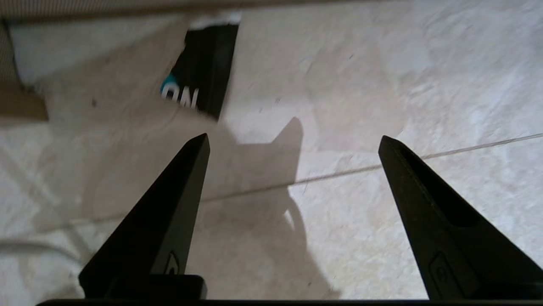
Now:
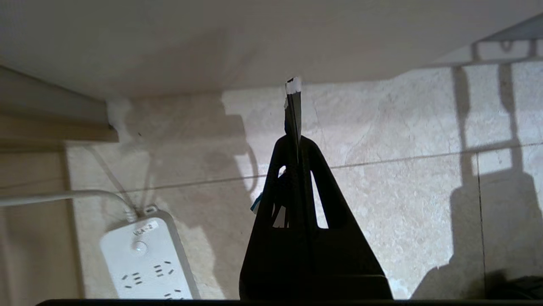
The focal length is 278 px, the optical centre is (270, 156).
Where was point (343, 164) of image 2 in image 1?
[475, 144]
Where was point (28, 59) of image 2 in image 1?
out of view
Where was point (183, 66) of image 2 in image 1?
out of view
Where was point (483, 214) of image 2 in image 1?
out of view
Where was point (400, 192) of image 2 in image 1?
out of view
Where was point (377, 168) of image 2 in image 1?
[528, 148]
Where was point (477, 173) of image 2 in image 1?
out of view
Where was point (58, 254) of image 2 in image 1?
out of view
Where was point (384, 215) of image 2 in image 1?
[540, 228]
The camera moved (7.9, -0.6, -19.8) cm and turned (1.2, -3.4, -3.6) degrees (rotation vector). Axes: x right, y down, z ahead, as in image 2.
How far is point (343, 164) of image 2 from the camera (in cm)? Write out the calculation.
In image 1: (475, 144)
Lens distortion: small
Corrected for the turn = (475, 144) rotated by (-1.2, 3.4, 3.6) degrees = (502, 163)
Parallax in x = 502 - 343 = 159 px
Pixels from centre = 502 - 270 = 232 px
Depth = (focal length * move right - pixels from centre * move ahead) / parallax = (278 * 7.9 - 232 * (-19.8)) / 159 = (2196.2 - (-4593.6)) / 159 = 6789.8 / 159 = 42.7 cm
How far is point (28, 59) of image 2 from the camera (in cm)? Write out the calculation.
In image 1: out of view, so can't triangulate
Depth: about 19.3 cm
